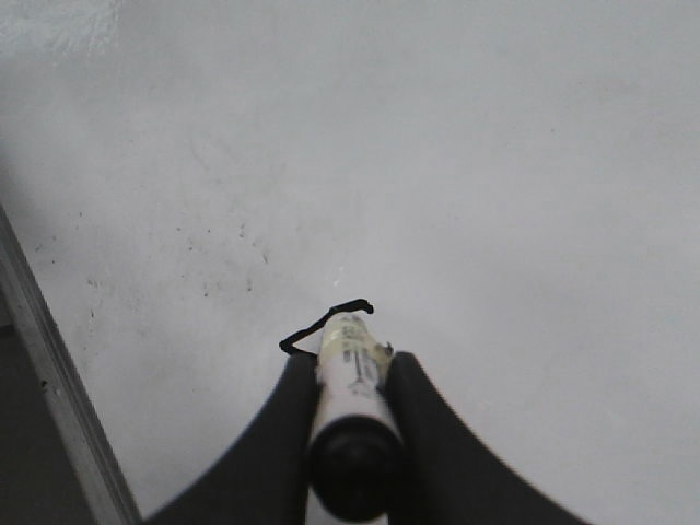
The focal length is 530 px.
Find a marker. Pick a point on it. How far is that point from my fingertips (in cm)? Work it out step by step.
Where the fingertips would meet: at (357, 396), depth: about 11.7 cm
Marker: at (356, 448), depth: about 8.6 cm
Ahead = object depth - fingertip depth = 8.6 - 11.7 = -3.1 cm
Right of the fingertips: about 0.0 cm
Down from the fingertips: about 0.0 cm
Straight-line distance = sqrt(ahead^2 + right^2 + down^2) = sqrt((-3.1)^2 + 0.0^2 + 0.0^2) = 3.1 cm
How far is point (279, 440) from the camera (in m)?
0.080
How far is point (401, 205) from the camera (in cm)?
22.8
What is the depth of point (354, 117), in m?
0.250
